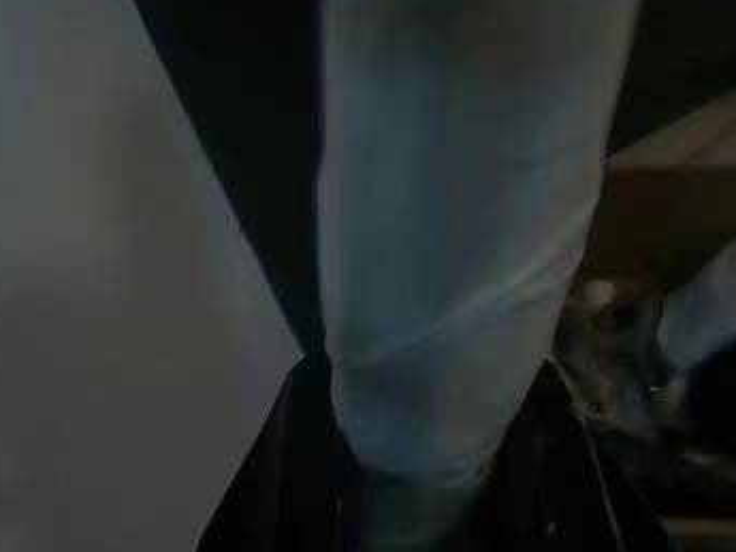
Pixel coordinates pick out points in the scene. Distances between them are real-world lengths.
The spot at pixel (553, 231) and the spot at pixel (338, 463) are 2.5 centimetres apart.
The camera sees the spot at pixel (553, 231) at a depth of 6.2 centimetres.
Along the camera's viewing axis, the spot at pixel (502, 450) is 7.8 centimetres out.
